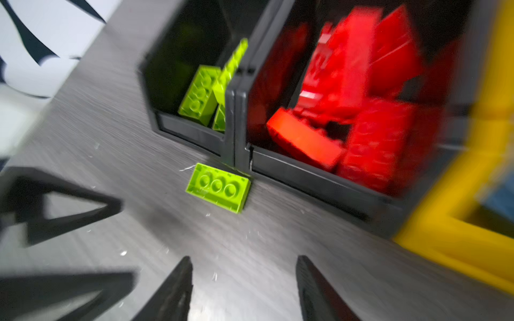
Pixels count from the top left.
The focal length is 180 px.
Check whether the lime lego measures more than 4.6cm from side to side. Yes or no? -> no
